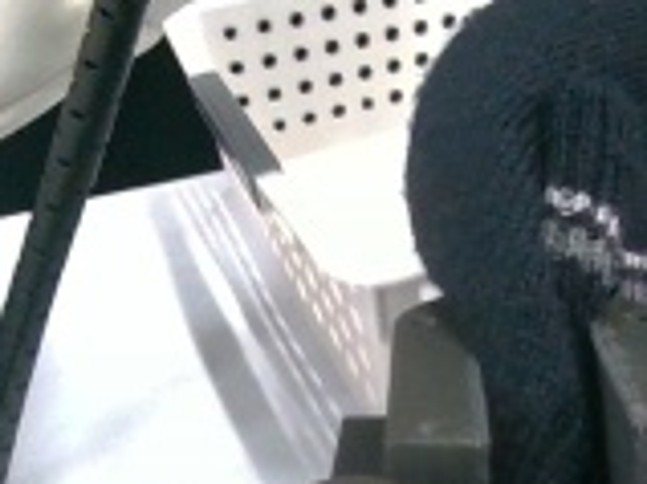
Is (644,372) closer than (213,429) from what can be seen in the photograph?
Yes

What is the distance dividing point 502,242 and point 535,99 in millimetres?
23

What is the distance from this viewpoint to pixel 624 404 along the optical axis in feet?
0.26

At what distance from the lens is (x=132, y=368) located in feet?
1.07

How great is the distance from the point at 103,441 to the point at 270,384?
0.06 metres

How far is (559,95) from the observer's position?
0.11 meters

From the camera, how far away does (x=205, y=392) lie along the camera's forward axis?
1.025 feet

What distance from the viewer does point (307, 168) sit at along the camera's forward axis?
419mm

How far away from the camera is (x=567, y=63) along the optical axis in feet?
0.40

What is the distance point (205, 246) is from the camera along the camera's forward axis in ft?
1.25

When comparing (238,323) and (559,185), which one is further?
(238,323)

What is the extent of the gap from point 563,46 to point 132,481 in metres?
0.21

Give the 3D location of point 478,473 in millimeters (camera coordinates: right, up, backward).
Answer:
(13, -20, -75)

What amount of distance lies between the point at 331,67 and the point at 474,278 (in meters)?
0.33

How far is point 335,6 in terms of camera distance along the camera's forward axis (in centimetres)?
40.2

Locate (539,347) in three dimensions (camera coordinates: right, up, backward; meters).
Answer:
(0.023, -0.011, -0.091)

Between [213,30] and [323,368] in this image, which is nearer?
[323,368]
